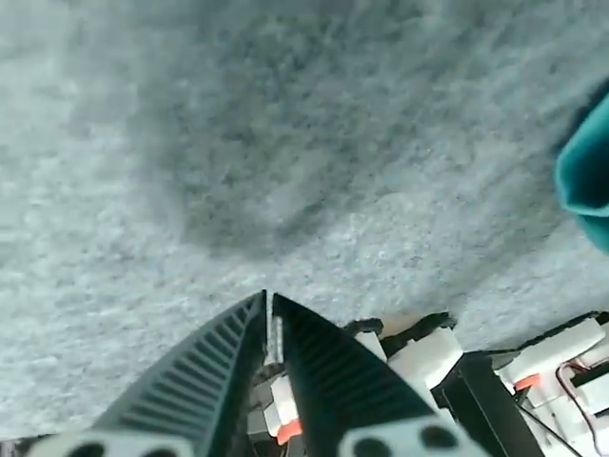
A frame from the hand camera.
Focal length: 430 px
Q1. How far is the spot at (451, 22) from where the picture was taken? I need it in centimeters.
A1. 8.4

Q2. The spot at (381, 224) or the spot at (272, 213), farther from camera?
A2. spot at (381, 224)

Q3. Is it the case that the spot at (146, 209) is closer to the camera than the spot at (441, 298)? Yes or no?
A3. Yes.

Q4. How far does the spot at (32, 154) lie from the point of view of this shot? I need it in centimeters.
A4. 7.8

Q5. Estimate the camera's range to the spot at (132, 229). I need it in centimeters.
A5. 10.0

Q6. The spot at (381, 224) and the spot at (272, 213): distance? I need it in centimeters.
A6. 3.8

